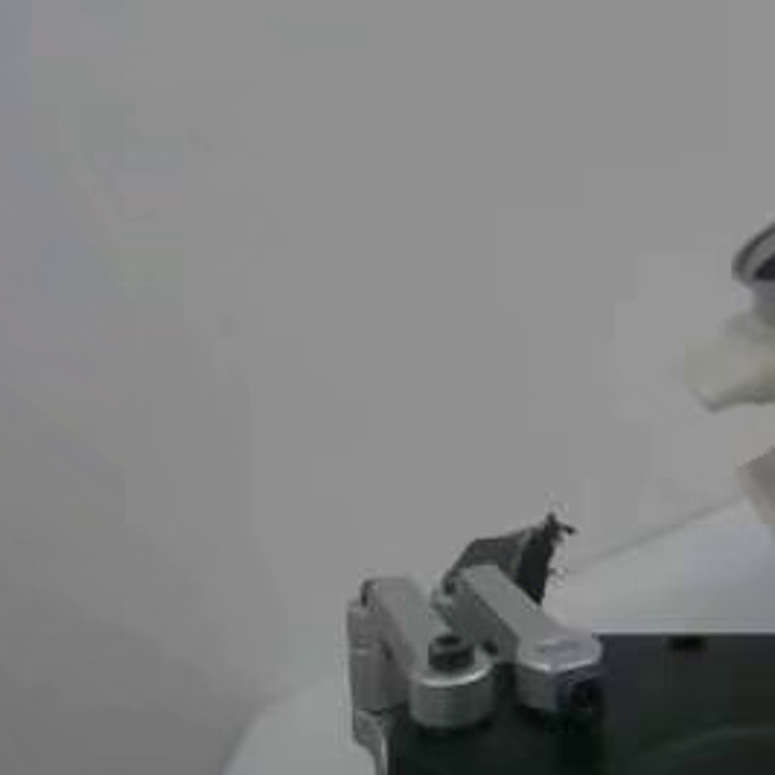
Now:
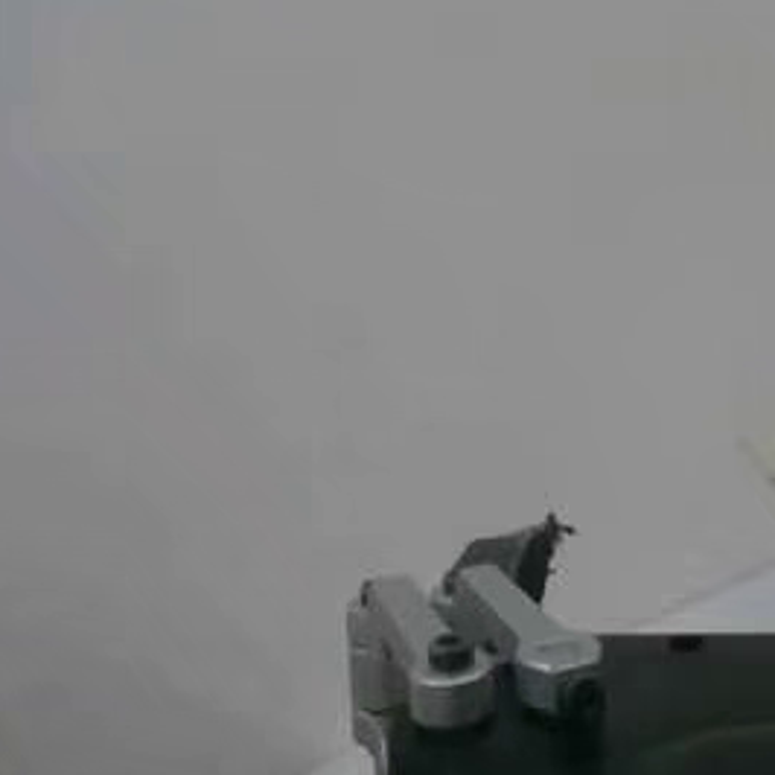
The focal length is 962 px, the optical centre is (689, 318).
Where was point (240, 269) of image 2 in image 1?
[178, 207]
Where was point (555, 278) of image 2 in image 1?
[503, 218]
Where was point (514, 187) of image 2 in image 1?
[461, 126]
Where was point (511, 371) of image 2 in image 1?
[459, 313]
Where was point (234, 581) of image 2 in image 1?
[178, 525]
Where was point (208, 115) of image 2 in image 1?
[142, 46]
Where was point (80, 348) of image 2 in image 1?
[12, 287]
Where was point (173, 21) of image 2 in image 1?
out of view
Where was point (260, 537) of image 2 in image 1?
[204, 480]
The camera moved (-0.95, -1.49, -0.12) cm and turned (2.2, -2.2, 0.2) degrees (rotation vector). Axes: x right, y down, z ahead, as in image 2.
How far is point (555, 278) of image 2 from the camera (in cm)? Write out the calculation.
Same point in image 1: (503, 218)
Lens distortion: small
Without the rotation = (503, 218) rotated by (-2.2, 2.2, -0.2) degrees = (541, 256)
Parallax in y = 256 - 278 = -22 px
Pixels from centre = 256 - 318 = -62 px
Depth = (focal length * move down - pixels from centre * move ahead) / parallax = (962 * (-1.49) - (-62) * (-0.12)) / (-22) = (-1433.38 - 7.44) / (-22) = -1440.82 / (-22) = 65.5 cm
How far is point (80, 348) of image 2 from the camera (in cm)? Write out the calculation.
Same point in image 1: (12, 287)
Lens distortion: too large to triangulate
Depth: about 62.9 cm
